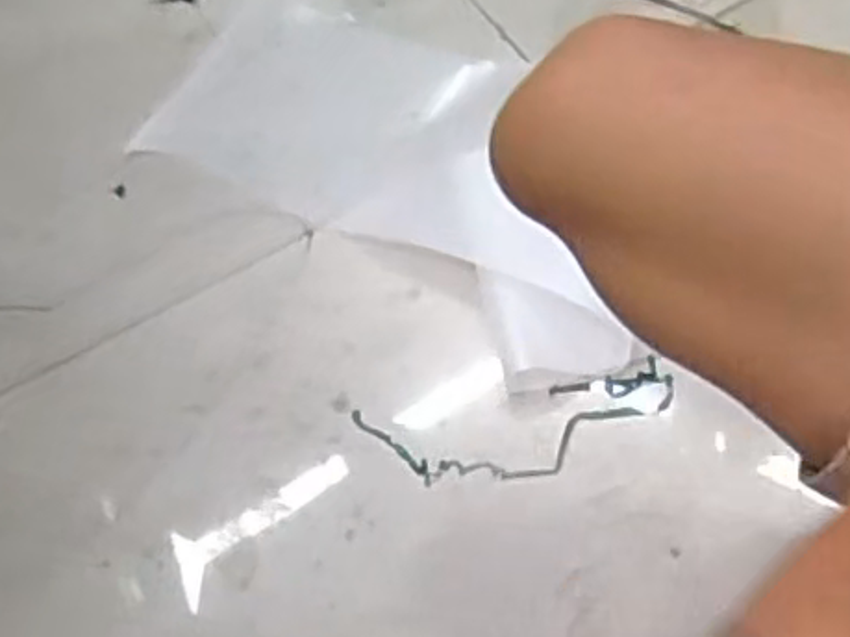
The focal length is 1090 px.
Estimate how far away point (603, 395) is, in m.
0.726
